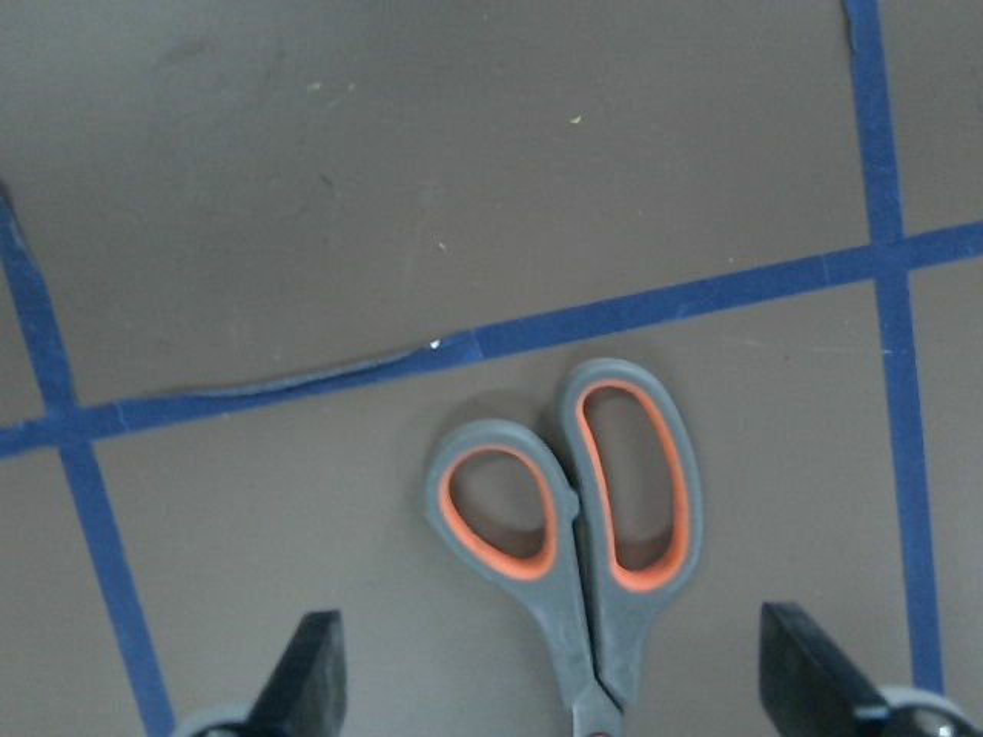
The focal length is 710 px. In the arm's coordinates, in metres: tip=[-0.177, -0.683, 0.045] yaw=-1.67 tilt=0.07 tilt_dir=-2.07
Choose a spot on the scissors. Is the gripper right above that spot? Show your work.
Scissors: at (592, 605)
Going straight down, the gripper lands at: (524, 538)
Offset right in the picture ≈ 0.020 m
Offset up in the picture ≈ -0.021 m
Picture right, in the arm's axes = (cos(yaw), sin(yaw)) = (cos(-1.67), sin(-1.67)) = (-0.099, -0.995)
Picture up, in the arm's axes = (-sin(yaw), cos(yaw)) = (0.995, -0.099)
Move = offset right × picture right + offset up × picture up = 0.020 × (-0.099, -0.995) + (-0.021) × (0.995, -0.099) = (-0.023, -0.018) m
New position = tip + move = (-0.177, -0.683) + (-0.023, -0.018) = (-0.200, -0.701) m
Distance to move = √((-0.023)² + (-0.018)²) = 0.029 m
Lined up (within 0.02 m)? 0.029 ≥ 0.02, so no
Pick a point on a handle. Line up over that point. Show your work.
Handle: at (630, 598)
Going straight down, the gripper lands at: (524, 538)
Offset right in the picture ≈ 0.031 m
Offset up in the picture ≈ -0.018 m
Picture right, in the arm's axes = (cos(yaw), sin(yaw)) = (cos(-1.67), sin(-1.67)) = (-0.099, -0.995)
Picture up, in the arm's axes = (-sin(yaw), cos(yaw)) = (0.995, -0.099)
Move = offset right × picture right + offset up × picture up = 0.031 × (-0.099, -0.995) + (-0.018) × (0.995, -0.099) = (-0.021, -0.029) m
New position = tip + move = (-0.177, -0.683) + (-0.021, -0.029) = (-0.198, -0.712) m
Distance to move = √((-0.021)² + (-0.029)²) = 0.036 m
Lined up before moving (within 0.02 m)? 0.036 ≥ 0.02, so no
